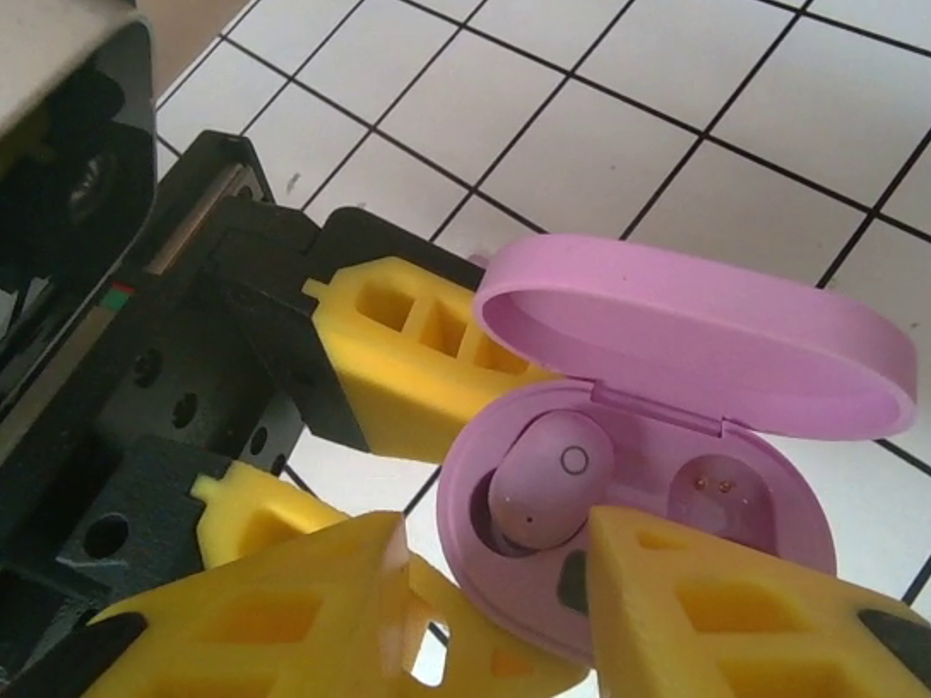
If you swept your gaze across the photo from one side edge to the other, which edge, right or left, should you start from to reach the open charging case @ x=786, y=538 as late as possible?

left

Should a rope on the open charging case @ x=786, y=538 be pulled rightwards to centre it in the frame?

no

